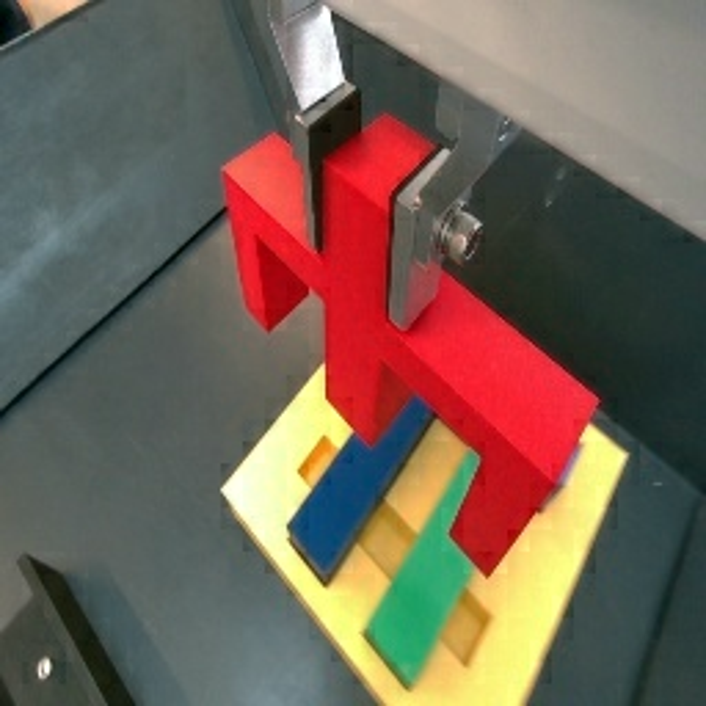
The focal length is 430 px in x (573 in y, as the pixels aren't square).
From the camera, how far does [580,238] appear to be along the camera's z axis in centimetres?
37.0

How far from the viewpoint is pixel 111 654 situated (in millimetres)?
333

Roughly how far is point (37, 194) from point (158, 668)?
1.183 feet

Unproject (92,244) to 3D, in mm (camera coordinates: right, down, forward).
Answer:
(-269, -87, 454)

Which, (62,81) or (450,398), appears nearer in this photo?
(450,398)

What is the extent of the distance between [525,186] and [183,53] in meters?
0.404

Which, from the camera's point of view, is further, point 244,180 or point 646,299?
point 646,299

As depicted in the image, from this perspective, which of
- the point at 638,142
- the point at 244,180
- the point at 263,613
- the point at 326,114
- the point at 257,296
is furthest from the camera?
the point at 263,613

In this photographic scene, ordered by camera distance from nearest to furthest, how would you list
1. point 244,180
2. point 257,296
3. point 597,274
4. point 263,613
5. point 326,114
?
point 326,114, point 244,180, point 257,296, point 263,613, point 597,274

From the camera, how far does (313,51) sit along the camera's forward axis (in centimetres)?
12.1

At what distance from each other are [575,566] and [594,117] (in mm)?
309

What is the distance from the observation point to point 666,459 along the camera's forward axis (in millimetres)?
398

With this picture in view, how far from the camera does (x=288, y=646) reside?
33.6 cm

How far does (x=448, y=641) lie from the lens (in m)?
0.303

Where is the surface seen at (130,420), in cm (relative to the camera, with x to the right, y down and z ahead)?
(-20.9, 5.0, 41.7)

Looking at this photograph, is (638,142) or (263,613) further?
(263,613)

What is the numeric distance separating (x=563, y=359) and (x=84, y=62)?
1.814ft

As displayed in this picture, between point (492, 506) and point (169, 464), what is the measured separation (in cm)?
33.2

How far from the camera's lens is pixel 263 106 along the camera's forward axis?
558 millimetres

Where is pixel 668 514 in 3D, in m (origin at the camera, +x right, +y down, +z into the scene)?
(0.287, 0.108, 0.379)

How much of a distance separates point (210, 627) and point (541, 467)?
0.308m

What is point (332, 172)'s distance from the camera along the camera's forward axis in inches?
5.17

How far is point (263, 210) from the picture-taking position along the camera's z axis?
0.563ft
